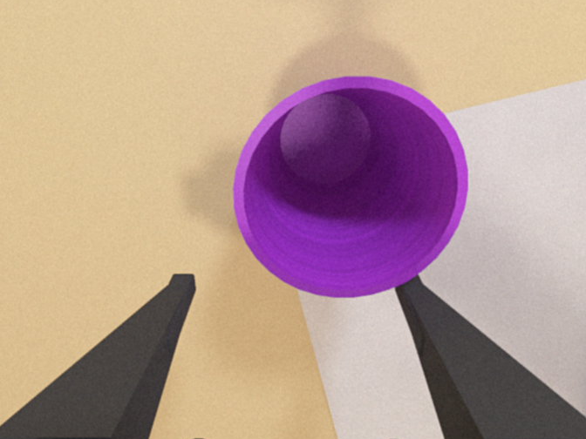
Prompt: What's the distance from my viewpoint to the cup at (350, 186)? A rough figure will do. Tell me briefly.
Response: Somewhere near 19 cm.

Prompt: Estimate the camera's range to the point at (233, 86). A rough figure will do. Tell me briefly.
Response: 19 cm from the camera.

Prompt: How far is the point at (233, 86) from the cup at (350, 186)? A rough figure will do. Tell me briefly.
Response: Around 7 cm.

Prompt: Which is the closer of the two, the point at (383, 143) or the point at (15, 200)? Tell me briefly.
Response: It's the point at (383, 143).

Prompt: Using depth, how far is the point at (528, 325) from the point at (383, 143)? A rough figure will do. Tell me briefly.
Response: Looks like 15 cm.

Prompt: whats closer to the camera the point at (528, 325) or the point at (231, 45)
Tell me briefly.
Response: That would be the point at (231, 45).

Prompt: I need the actual distance from the point at (15, 200) to the point at (231, 45), not the on-screen one. A rough figure will do. Tell me briefly.
Response: About 13 cm.

Prompt: Is the camera more than 9 cm away from the point at (89, 124)? (yes/no)
Response: Yes

